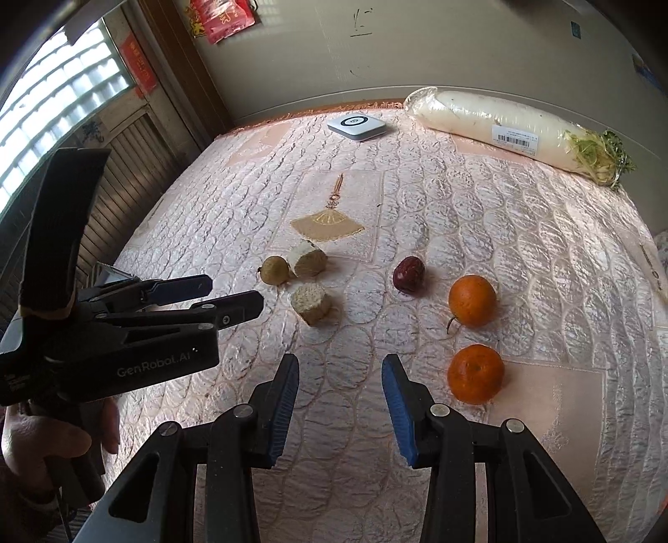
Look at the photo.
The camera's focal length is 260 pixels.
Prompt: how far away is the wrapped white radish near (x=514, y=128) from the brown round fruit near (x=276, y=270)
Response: Around 31.4 cm.

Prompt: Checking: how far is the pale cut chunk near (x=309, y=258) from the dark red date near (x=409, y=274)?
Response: Around 7.6 cm.

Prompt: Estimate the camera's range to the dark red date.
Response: Around 17.1 cm.

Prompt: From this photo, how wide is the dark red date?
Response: Around 2.2 cm.

